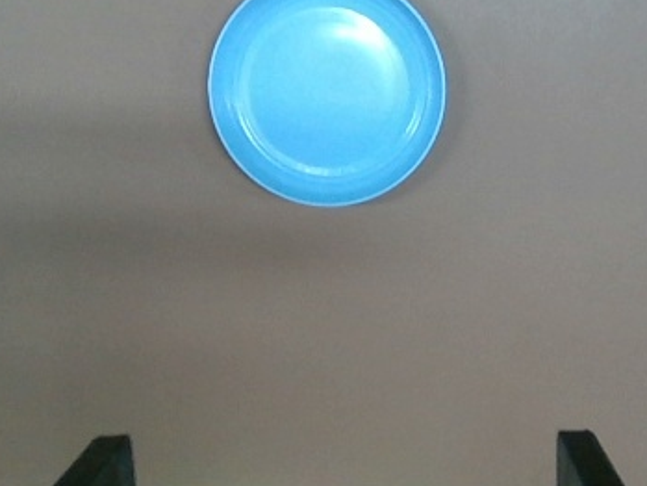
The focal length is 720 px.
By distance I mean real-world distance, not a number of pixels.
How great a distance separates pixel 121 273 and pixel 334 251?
19.5 cm

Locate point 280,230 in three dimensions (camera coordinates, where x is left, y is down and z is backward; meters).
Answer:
(0.037, -0.012, -0.654)

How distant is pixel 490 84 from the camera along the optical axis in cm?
60.2

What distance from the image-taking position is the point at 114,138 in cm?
64.1

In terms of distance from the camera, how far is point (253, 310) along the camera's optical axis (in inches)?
26.73

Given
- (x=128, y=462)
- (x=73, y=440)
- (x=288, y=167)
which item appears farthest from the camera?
(x=73, y=440)

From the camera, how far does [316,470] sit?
0.72 meters

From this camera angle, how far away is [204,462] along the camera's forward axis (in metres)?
0.73

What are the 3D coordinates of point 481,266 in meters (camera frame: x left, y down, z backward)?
(-0.144, 0.021, -0.651)

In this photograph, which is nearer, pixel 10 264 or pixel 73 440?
pixel 10 264

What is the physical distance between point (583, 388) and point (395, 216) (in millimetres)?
249

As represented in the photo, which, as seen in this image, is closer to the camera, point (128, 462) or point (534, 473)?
point (128, 462)

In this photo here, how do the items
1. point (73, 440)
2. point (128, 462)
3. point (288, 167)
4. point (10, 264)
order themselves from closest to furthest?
point (128, 462), point (288, 167), point (10, 264), point (73, 440)

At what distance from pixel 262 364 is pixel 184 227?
149 mm

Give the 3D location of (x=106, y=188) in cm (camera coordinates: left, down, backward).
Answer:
(19.1, -5.0, -65.5)

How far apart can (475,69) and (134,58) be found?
29.2 cm

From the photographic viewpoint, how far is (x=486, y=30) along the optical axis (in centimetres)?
58.9

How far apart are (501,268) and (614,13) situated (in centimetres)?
24.5

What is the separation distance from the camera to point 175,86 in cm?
62.3

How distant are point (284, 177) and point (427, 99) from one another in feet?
0.46

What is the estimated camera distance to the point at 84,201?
2.166ft

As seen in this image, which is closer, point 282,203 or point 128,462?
point 128,462

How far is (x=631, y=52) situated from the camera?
584 millimetres
